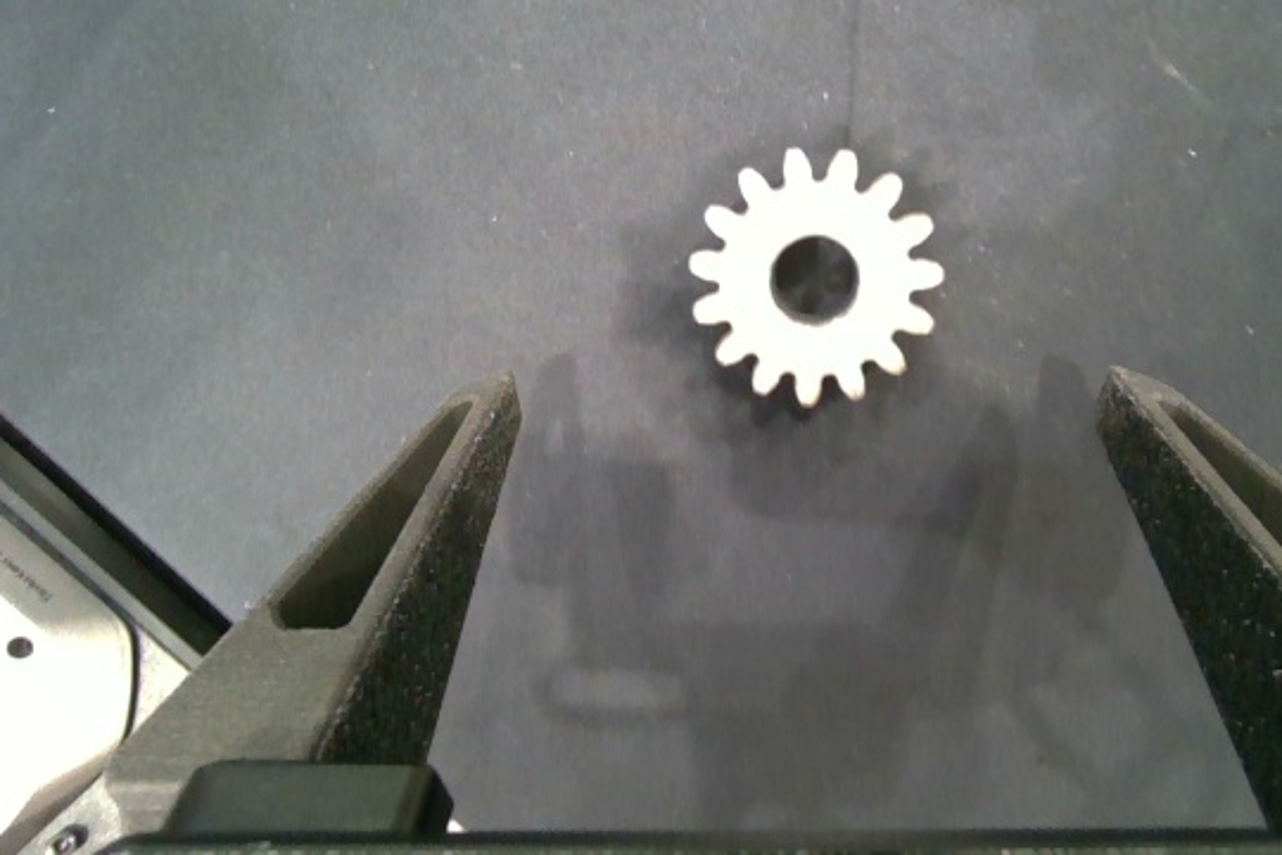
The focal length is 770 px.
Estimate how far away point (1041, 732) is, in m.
0.17
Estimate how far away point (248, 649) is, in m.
0.07
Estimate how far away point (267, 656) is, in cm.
7.3
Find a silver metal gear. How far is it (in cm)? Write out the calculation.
Location: (813, 347)
Endpoints: (753, 355), (896, 177)
Size in pixels = sqrt((896 - 753)^2 + (355 - 177)^2) = 228 px
True size ≈ 3.6 cm
Depth = focal length * true size / size in pixels = 770 * 3.6 / 228 = 12.2 cm
